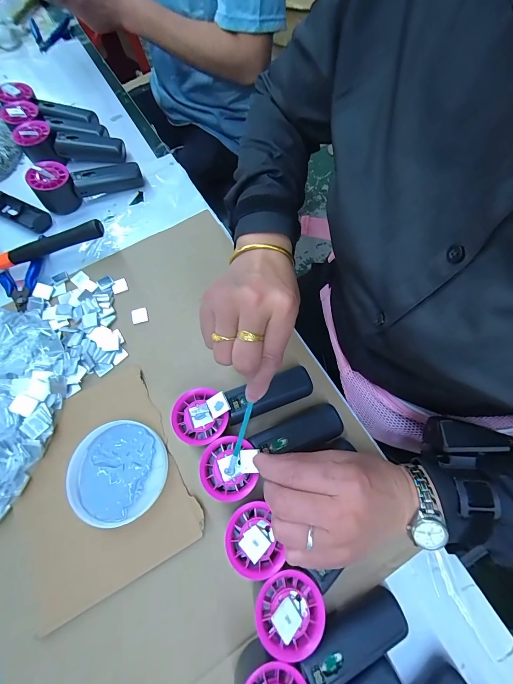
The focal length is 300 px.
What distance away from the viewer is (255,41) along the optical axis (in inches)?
21.34

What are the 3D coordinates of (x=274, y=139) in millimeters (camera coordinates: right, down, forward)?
(19, -211, 300)

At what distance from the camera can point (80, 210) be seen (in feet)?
1.554

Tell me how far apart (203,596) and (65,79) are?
0.962 m

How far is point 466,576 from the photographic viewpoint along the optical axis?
309 millimetres

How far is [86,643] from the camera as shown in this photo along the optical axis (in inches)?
11.36

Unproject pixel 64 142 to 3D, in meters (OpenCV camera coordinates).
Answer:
(-0.314, -0.330, 0.479)

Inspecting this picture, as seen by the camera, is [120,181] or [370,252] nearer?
[370,252]

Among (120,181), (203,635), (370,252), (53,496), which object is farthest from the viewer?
(120,181)

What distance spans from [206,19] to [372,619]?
3.009 ft

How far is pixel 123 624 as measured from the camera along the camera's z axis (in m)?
0.294

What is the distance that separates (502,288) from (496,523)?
208mm

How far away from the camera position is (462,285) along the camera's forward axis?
0.613 feet

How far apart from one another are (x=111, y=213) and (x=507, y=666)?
70.9 centimetres

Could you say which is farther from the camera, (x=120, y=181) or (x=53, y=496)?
(x=120, y=181)

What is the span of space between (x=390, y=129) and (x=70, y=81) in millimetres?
797

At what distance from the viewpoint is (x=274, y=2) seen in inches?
19.34

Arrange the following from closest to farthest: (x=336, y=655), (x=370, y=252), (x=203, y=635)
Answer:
(x=370, y=252) → (x=336, y=655) → (x=203, y=635)

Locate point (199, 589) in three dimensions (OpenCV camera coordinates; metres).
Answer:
(-0.055, 0.239, 0.303)

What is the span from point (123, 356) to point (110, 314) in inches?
2.58

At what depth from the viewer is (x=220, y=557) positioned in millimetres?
310

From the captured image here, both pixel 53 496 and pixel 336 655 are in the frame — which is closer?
pixel 336 655

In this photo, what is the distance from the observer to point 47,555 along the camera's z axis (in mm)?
313
